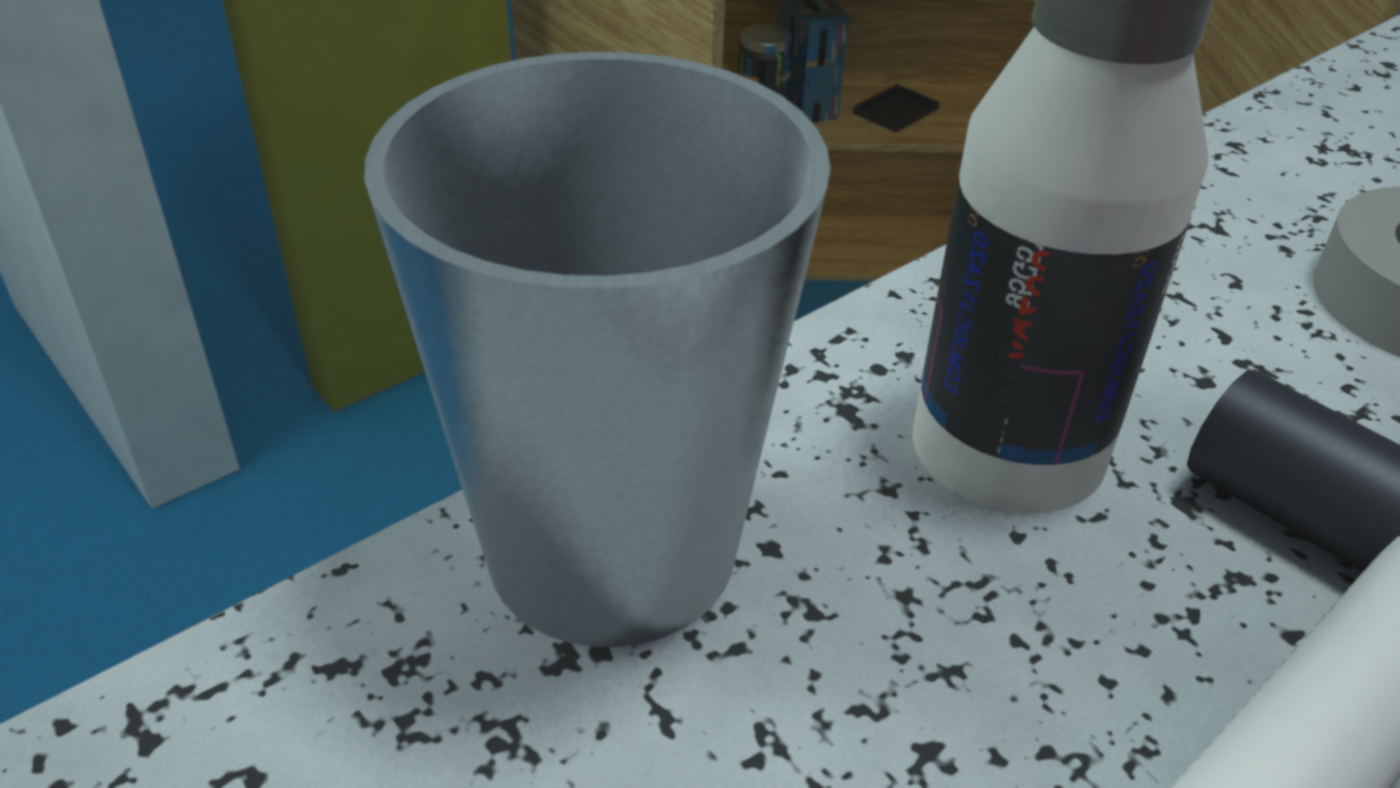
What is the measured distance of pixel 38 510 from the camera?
1.480 metres

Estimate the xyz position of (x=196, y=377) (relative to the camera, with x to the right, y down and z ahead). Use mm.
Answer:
(-579, -19, 1426)

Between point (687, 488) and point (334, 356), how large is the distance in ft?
4.711

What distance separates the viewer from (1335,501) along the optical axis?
255mm

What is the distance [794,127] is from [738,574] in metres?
0.097

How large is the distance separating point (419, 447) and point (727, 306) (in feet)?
4.729

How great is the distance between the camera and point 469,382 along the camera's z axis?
0.650 ft

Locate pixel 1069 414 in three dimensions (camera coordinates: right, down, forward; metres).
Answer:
(0.077, 0.004, 0.257)

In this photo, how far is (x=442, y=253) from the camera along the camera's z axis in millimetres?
181

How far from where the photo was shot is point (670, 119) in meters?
0.234

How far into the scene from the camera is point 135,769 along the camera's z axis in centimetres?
22.2

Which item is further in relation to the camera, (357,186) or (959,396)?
(357,186)

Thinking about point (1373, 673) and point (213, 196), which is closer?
point (1373, 673)

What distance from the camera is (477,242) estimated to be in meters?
0.236

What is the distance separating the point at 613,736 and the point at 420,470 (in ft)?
4.460

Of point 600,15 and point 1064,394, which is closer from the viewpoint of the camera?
point 1064,394

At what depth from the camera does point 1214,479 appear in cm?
27.6
